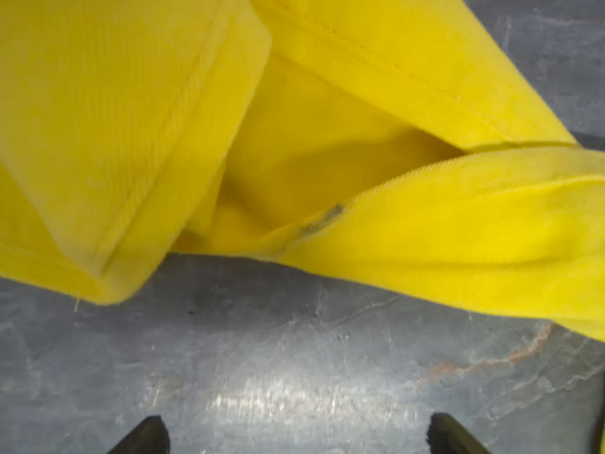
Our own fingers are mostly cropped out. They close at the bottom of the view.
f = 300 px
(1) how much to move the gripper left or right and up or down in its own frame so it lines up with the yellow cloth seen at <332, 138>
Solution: Move the gripper 1.9 centimetres to the right and 7.4 centimetres up.
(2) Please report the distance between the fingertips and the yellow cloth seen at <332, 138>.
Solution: Close to 11.0 centimetres.
